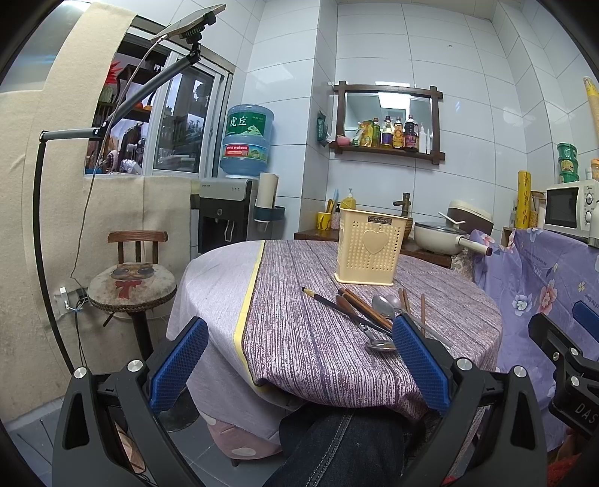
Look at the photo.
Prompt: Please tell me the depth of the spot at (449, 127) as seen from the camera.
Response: Maybe 1121 millimeters.

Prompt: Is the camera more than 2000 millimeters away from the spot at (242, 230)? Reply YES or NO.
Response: NO

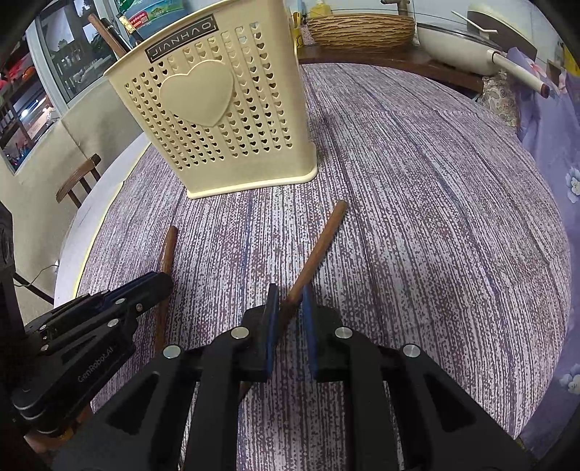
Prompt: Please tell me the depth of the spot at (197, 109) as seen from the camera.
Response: Maybe 129 millimeters.

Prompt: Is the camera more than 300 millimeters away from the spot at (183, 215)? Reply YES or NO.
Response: NO

